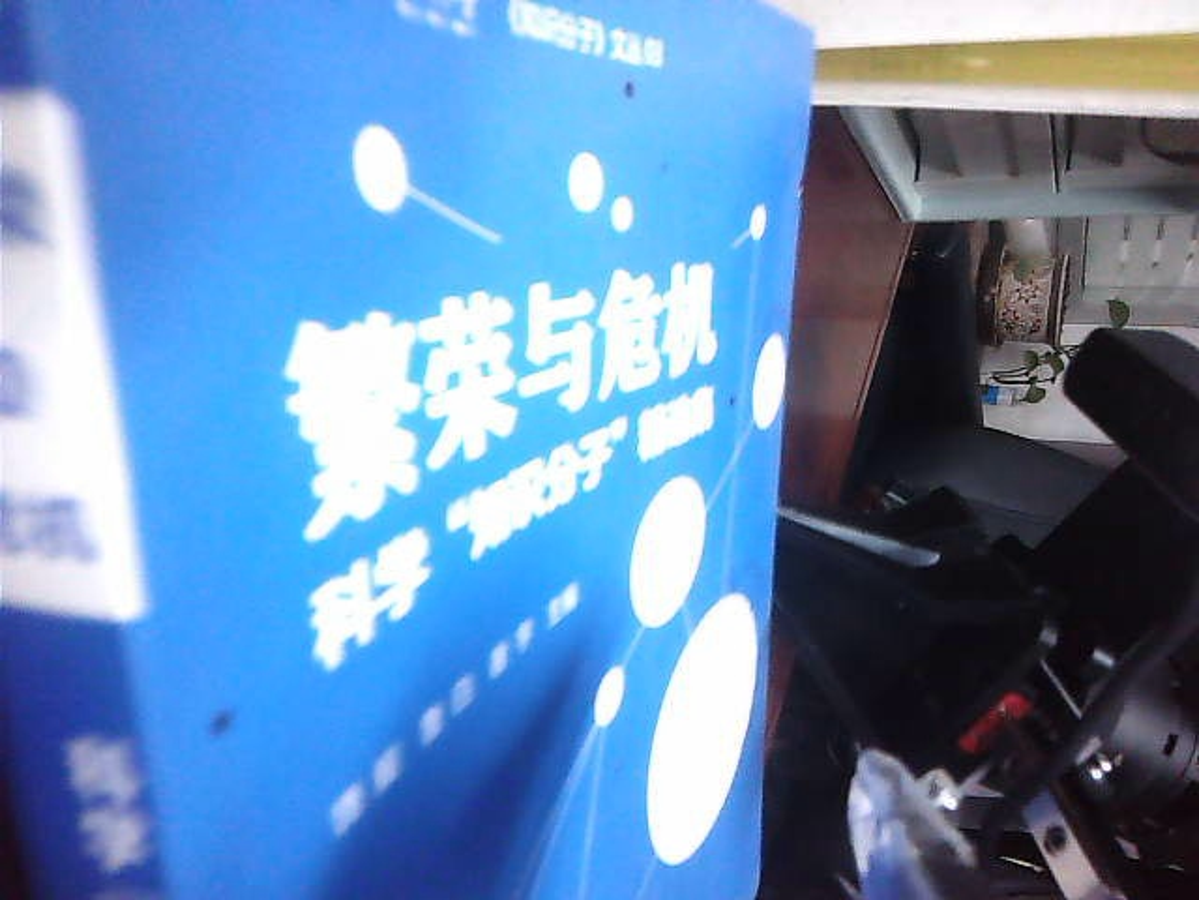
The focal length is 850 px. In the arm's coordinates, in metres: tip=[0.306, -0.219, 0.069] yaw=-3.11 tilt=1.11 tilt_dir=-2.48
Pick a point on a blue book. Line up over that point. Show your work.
Blue book: at (398, 299)
Going straight down, the gripper lands at: (433, 768)
Error right in the image ≈ -0.016 m
Error up in the image ≈ 0.054 m
Image right, in the arm's axes = (cos(yaw), sin(yaw)) = (cos(-3.11), sin(-3.11)) = (-1.000, -0.032)
Image up, in the arm's axes = (-sin(yaw), cos(yaw)) = (0.032, -1.000)
Move = error right × image right + error up × image up = -0.016 × (-1.000, -0.032) + 0.054 × (0.032, -1.000) = (0.018, -0.053) m
Target = tip + move = (0.306, -0.219) + (0.018, -0.053) = (0.324, -0.272) m
Distance to move = √(0.018² + (-0.053)²) = 0.056 m
Lined up to begin with (within 0.02 m)? 0.056 ≥ 0.02, so no
